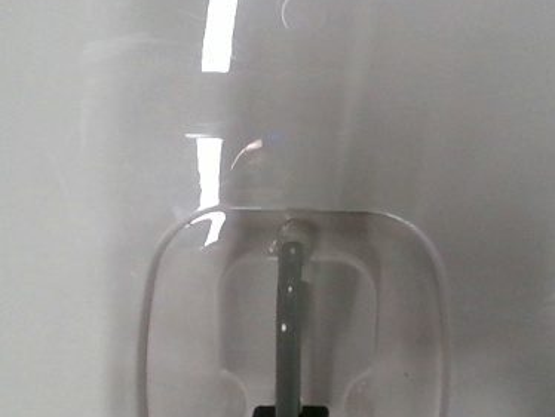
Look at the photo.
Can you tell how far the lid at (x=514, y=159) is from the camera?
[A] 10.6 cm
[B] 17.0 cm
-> B
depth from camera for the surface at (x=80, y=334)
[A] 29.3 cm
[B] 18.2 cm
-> B
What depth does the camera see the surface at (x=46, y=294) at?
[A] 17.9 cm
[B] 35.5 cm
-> A
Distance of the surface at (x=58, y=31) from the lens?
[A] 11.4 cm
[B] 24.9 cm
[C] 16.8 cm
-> C
